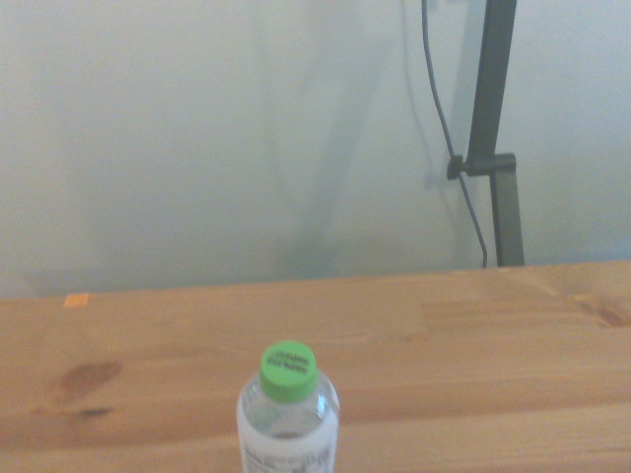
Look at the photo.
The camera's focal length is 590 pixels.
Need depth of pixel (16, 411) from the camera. It's roughly 498 mm from the lens.
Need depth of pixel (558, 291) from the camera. It's roughly 600 mm from the lens.
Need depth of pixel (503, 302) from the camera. It's roughly 589 mm from the lens.
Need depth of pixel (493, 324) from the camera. It's roughly 569 mm from the lens.
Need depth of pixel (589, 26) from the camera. It's roughly 760 mm from the lens.
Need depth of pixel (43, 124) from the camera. It's roughly 786 mm from the lens.
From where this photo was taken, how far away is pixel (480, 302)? About 589 mm from the camera.
